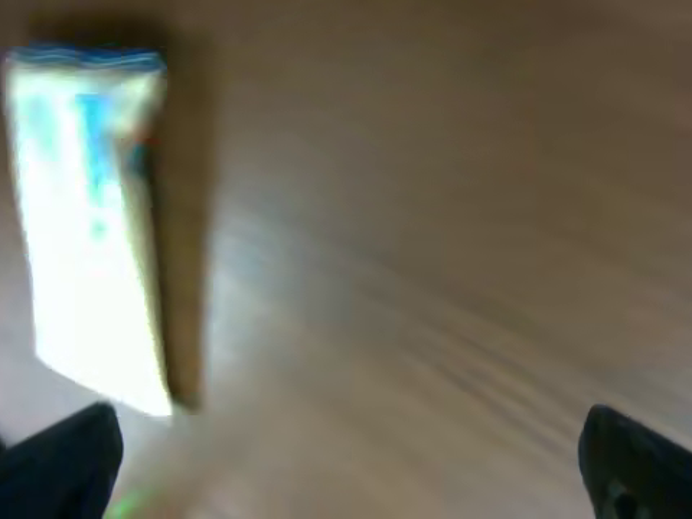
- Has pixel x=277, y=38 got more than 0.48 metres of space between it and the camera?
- nope
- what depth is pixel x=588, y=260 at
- 0.187 metres
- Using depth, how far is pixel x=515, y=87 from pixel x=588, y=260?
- 0.076 metres
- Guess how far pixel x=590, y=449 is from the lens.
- 0.091 metres
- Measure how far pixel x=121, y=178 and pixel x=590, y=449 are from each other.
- 0.260 metres
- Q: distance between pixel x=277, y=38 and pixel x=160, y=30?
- 0.084 metres
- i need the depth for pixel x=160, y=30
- 0.270 metres
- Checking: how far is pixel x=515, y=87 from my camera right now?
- 0.188 metres
